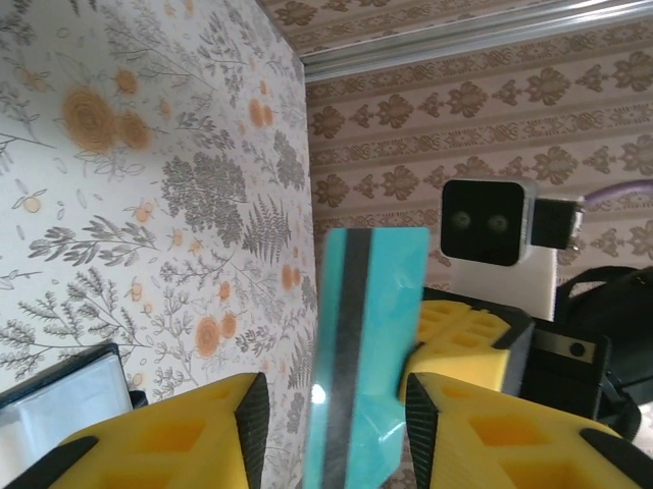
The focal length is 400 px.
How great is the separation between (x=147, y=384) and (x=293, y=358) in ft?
1.014

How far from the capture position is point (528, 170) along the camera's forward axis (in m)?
0.693

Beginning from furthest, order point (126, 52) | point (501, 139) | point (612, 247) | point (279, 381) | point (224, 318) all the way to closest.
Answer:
point (501, 139), point (612, 247), point (279, 381), point (224, 318), point (126, 52)

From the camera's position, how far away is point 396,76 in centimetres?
77.3

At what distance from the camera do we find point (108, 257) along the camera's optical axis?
0.287m

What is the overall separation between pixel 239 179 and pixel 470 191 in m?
0.342

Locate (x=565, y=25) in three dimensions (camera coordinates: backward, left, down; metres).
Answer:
(-0.678, -0.406, -0.378)

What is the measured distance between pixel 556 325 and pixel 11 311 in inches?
11.28

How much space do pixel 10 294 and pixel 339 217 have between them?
612 millimetres

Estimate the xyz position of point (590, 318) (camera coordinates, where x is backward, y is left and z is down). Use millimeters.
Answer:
(-228, -151, 42)

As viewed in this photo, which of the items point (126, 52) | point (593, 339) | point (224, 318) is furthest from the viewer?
point (224, 318)

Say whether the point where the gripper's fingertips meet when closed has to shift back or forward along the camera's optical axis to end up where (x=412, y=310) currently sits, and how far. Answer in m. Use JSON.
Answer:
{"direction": "forward", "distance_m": 0.031}

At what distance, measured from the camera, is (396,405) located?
126mm

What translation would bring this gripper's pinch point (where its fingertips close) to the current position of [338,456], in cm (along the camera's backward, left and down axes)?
(-1.1, 0.0, 2.2)

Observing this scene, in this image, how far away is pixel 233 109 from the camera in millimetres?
480

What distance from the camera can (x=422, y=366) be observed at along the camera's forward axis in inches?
5.00

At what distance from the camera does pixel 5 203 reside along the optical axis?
22.1 cm

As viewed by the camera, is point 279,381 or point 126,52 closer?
point 126,52

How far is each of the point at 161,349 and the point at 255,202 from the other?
241mm

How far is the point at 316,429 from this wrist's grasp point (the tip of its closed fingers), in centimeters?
1.2

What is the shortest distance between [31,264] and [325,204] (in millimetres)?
603

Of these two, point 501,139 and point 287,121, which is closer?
point 287,121

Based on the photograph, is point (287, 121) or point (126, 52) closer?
point (126, 52)

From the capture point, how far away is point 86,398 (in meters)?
0.248

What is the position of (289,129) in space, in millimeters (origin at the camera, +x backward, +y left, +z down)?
(-655, 67, -190)

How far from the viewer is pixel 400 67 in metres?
0.771

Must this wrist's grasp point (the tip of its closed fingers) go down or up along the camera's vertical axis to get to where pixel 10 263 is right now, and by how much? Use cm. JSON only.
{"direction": "up", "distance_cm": 2.4}
